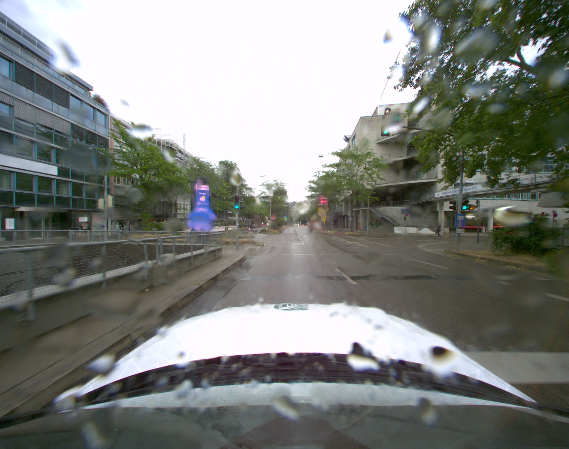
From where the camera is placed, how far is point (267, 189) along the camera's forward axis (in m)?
49.2

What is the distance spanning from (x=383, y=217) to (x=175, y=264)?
41260 millimetres

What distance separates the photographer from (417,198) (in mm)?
34563

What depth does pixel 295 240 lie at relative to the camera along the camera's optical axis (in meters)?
21.9

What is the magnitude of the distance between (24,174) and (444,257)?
1276 inches

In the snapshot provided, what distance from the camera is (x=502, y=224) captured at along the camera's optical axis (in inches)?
380

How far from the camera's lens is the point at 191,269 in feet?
22.0

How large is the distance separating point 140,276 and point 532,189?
25911 mm

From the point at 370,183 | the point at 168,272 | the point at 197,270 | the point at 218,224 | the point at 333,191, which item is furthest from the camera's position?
the point at 218,224

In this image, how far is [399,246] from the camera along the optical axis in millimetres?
15490

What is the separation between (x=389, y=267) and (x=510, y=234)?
5753 mm

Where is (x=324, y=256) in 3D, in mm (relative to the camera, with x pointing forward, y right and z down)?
(10742, 1822, 1647)

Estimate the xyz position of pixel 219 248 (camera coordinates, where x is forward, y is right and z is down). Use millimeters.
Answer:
(9136, -2956, 1064)

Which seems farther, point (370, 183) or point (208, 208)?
point (370, 183)

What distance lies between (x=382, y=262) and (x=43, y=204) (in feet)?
97.3

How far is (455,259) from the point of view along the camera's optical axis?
9.54 m

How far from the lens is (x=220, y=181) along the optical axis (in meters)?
54.6

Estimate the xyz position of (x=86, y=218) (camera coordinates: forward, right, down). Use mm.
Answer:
(24846, -23537, -584)

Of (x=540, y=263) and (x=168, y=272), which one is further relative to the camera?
(x=540, y=263)

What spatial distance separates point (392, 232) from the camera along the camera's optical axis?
36.3 m

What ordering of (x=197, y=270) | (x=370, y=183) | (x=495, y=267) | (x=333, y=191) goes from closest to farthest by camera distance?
(x=197, y=270) < (x=495, y=267) < (x=333, y=191) < (x=370, y=183)

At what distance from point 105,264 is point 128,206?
35337mm

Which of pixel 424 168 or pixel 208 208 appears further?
pixel 208 208
